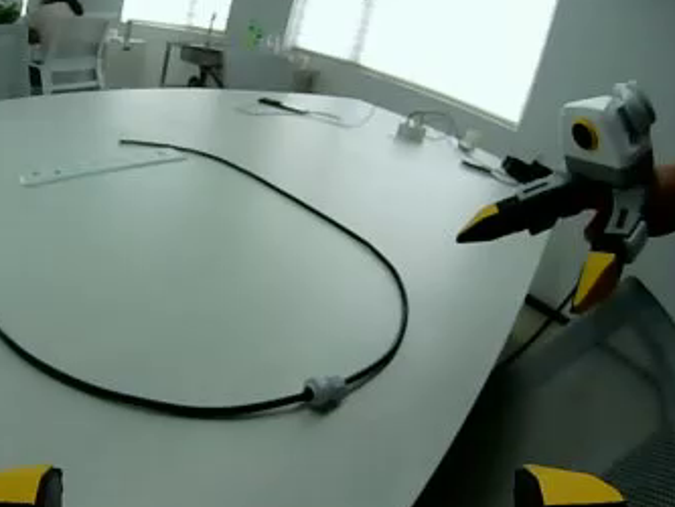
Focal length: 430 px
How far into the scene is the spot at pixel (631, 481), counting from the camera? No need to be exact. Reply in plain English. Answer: The spot at pixel (631, 481) sits about 8 inches away.
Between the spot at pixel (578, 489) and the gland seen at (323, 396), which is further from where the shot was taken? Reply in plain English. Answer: The gland seen at (323, 396) is further.
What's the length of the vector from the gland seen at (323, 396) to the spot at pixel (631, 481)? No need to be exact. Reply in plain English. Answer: The distance is about 9 inches.
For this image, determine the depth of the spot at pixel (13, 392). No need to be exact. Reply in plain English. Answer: Estimated at 9 inches.
